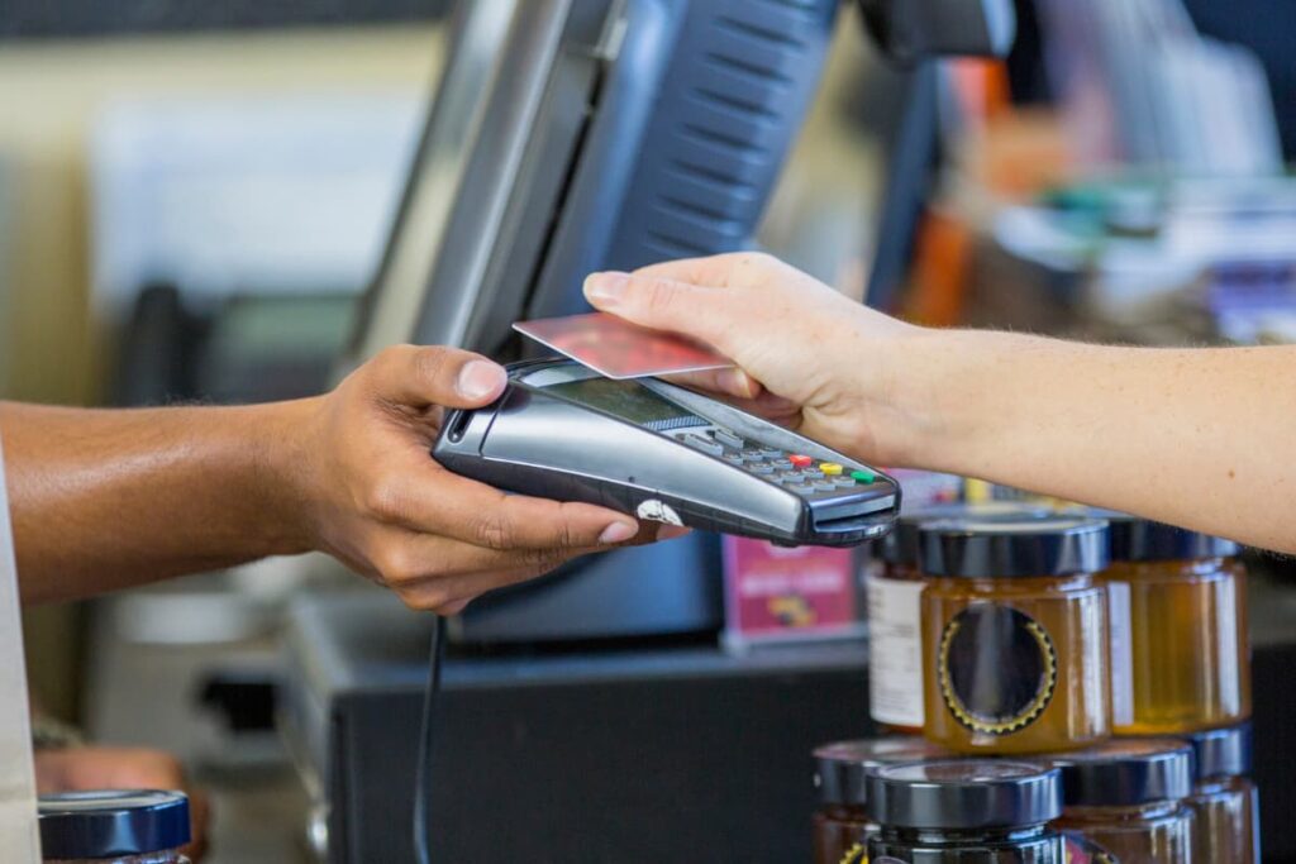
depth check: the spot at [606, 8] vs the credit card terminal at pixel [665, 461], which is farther The spot at [606, 8].
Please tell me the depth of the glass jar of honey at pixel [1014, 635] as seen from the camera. 113.9 centimeters.
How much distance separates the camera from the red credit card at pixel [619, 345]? 116.5 centimeters.
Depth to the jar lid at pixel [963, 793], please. 105.1 centimeters.
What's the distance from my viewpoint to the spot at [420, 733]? 129.2 centimeters.
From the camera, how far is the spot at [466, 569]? 116.1 centimeters.
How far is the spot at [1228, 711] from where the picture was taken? 119.6 centimeters.
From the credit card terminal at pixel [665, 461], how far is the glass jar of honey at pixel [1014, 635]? 15.9 centimeters.
